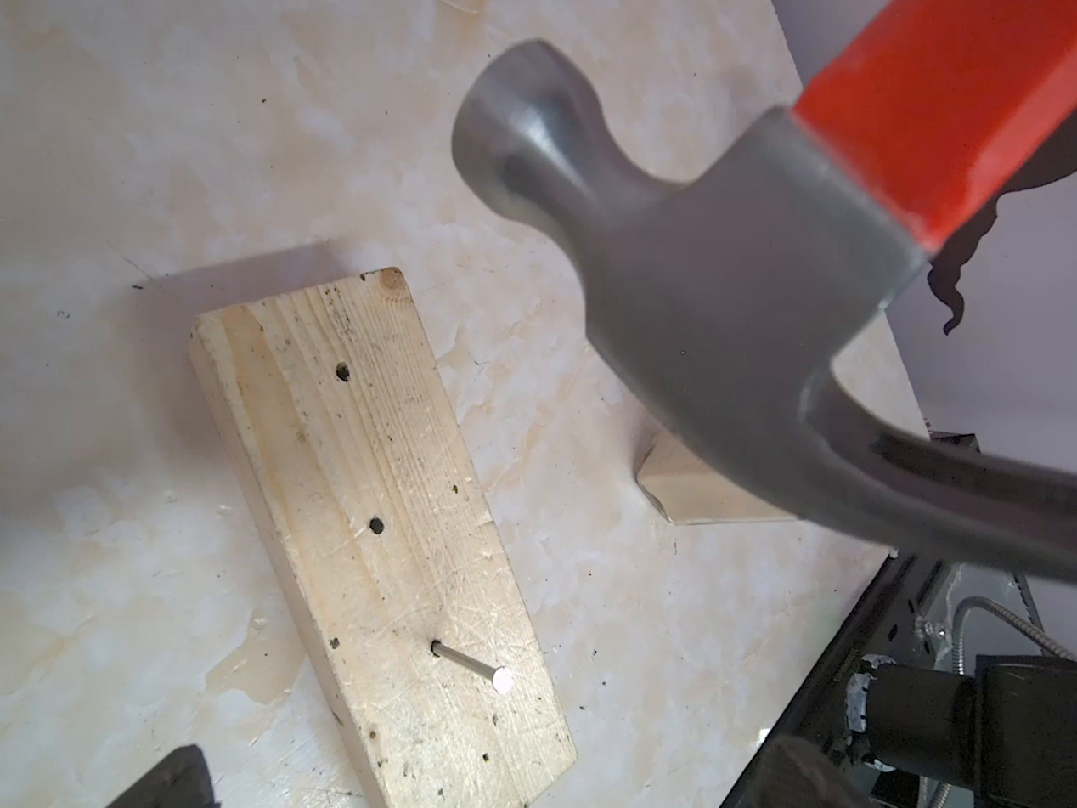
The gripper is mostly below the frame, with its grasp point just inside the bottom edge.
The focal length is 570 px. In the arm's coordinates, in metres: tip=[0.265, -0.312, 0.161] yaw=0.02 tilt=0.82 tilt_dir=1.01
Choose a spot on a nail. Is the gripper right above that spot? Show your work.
Nail: pixel (467, 665)
Where the gripper would land: (287, 666)
Error right in the picture ≈ 0.053 m
Error up in the picture ≈ 0.002 m
Picture right, in the arm's axes = (cos(yaw), sin(yaw)) = (cos(0.02), sin(0.02)) = (1.000, 0.020)
Picture up, in the arm's axes = (-sin(yaw), cos(yaw)) = (-0.020, 1.000)
Move = error right × picture right + error up × picture up = 0.053 × (1.000, 0.020) + 0.002 × (-0.020, 1.000) = (0.053, 0.003) m
Goal = tip + move = (0.265, -0.312) + (0.053, 0.003) = (0.318, -0.309) m
Length of the move = √(0.053² + 0.003²) = 0.053 m
Lined up (within 0.02 m)? 0.053 ≥ 0.02, so no
